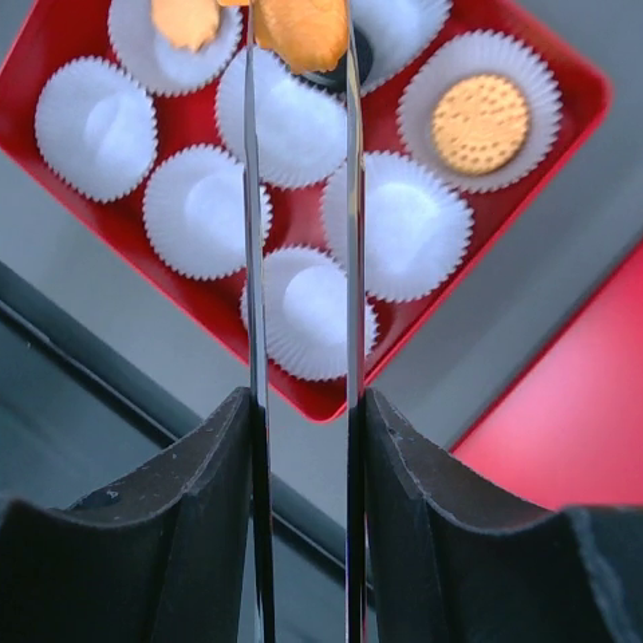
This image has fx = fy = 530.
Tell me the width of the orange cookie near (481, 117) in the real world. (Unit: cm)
4.7 centimeters

